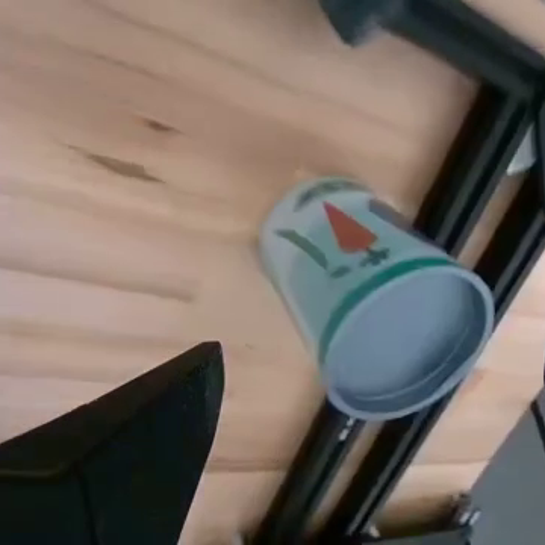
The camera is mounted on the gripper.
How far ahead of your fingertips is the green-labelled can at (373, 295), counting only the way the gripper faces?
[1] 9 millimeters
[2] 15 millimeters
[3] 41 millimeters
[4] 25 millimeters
[3] 41 millimeters
